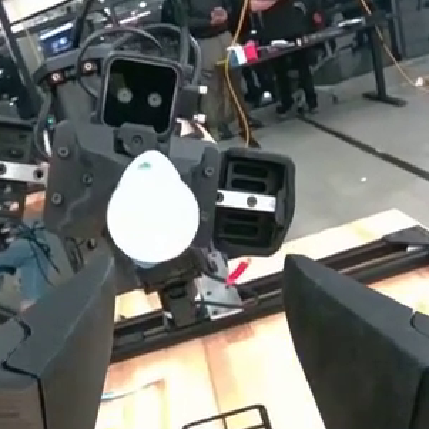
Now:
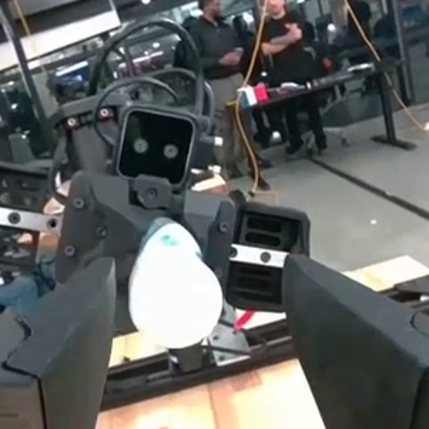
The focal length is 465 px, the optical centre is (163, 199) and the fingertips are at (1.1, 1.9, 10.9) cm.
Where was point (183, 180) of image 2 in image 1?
[168, 129]
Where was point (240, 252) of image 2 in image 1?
[226, 198]
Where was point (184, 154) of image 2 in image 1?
[168, 103]
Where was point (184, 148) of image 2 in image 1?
[168, 97]
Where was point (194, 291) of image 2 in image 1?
[177, 227]
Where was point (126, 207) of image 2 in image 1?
[111, 155]
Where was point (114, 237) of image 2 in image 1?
[100, 183]
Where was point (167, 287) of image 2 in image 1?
[151, 224]
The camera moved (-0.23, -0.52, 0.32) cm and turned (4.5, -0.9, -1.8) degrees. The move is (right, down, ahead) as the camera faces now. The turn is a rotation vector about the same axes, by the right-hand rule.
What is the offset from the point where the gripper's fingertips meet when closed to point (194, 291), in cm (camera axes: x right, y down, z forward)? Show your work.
Same point in image 1: (177, 227)
Lens distortion: small
With the camera's turn undone = (177, 227) rotated by (-4.5, 0.9, 1.8) degrees = (183, 264)
Shift in y = 264 - 291 = -27 px
Pixels from centre = 264 - 199 = 65 px
Depth = (focal length × move down - pixels from centre × move ahead) / shift = (465 × (-0.52) - 65 × 0.32) / (-27) = (-241.8 - 20.8) / (-27) = -262.6 / (-27) = 9.7 cm
Right of the camera = (x - centre x) × depth / focal length = (194 - 163) × 9.7 / 465 = 0.6 cm
Down from the camera = (y - centre y) × depth / focal length = (291 - 199) × 9.7 / 465 = 1.9 cm
Offset = (right, down, depth) - fingertips = (0.6, 1.9, 9.7) - (1.1, 1.9, 10.9) = (-0.5, 0.0, -1.2) cm
Would closing now pinch that exact spot? yes
